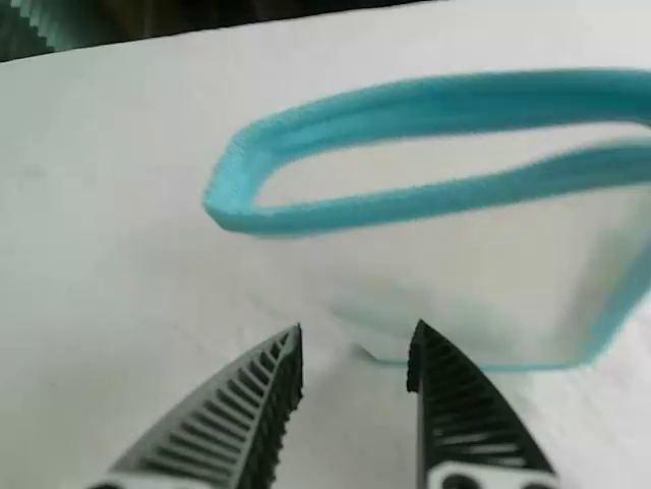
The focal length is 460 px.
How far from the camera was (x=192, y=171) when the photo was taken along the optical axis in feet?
1.221

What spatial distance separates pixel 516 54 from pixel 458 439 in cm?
36.6

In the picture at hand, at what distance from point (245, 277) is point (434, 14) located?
28.3 cm

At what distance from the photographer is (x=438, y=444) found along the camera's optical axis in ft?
0.288

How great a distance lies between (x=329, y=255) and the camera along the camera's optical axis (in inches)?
12.63

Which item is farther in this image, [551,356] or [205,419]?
[551,356]

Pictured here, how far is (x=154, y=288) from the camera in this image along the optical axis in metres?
0.333

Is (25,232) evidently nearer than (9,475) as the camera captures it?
No

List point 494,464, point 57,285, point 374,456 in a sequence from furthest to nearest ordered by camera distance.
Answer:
1. point 57,285
2. point 374,456
3. point 494,464

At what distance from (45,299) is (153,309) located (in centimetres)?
8.8

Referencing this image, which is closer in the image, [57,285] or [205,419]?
[205,419]

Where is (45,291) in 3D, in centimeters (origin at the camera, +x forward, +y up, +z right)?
(34.6, -3.4, -21.0)

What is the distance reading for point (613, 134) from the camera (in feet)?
1.081

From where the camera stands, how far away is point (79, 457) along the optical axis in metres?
0.290

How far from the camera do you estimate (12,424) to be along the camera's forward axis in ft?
1.003

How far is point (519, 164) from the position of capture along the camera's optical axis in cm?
33.2

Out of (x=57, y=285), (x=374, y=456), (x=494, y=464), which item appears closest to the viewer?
(x=494, y=464)

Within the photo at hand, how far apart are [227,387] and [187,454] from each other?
0.021 m

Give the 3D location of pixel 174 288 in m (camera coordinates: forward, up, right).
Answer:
(0.330, -0.030, -0.108)

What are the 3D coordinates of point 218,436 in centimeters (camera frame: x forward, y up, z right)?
(9.2, -3.8, -2.1)

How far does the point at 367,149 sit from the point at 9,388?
0.307 meters

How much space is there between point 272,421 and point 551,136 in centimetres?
31.7

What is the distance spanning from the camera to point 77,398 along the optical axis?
307 mm
